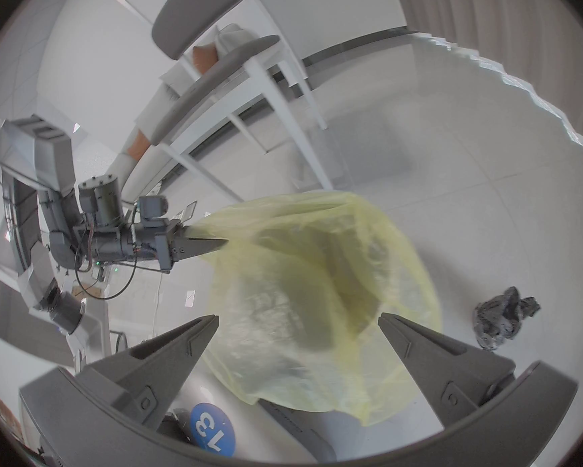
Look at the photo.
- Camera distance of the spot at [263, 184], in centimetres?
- 74.9 centimetres
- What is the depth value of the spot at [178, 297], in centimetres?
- 75.0 centimetres
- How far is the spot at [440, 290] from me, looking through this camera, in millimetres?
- 290 millimetres
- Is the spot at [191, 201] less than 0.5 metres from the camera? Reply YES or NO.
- NO
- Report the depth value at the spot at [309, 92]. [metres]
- 0.559 metres
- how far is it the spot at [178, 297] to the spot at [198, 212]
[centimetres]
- 49.6 centimetres
